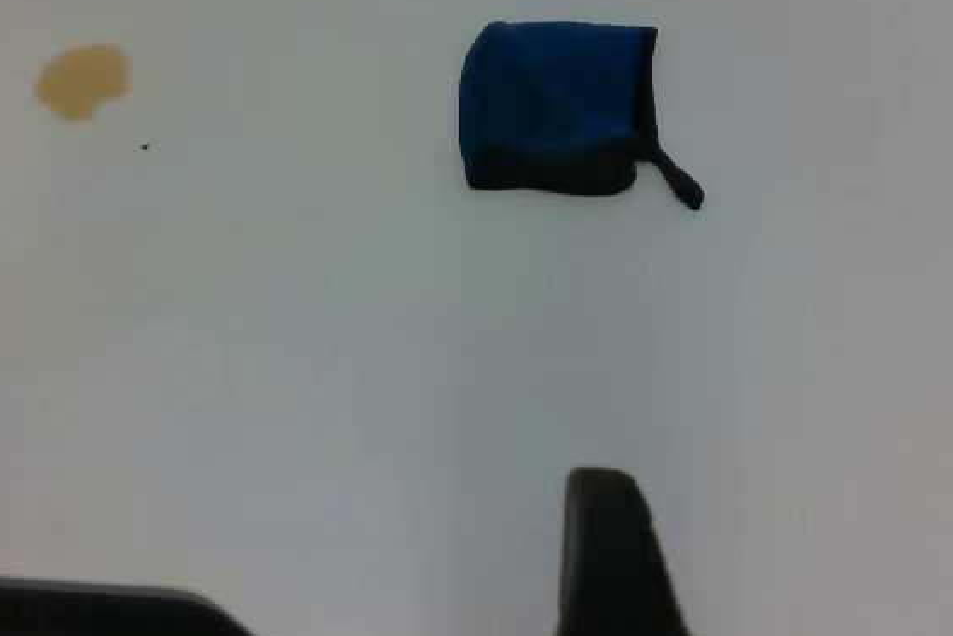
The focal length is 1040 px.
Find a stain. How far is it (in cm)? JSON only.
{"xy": [89, 76], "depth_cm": 62.7}
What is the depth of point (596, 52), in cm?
63.0
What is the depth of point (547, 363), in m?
0.529
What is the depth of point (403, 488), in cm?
49.5
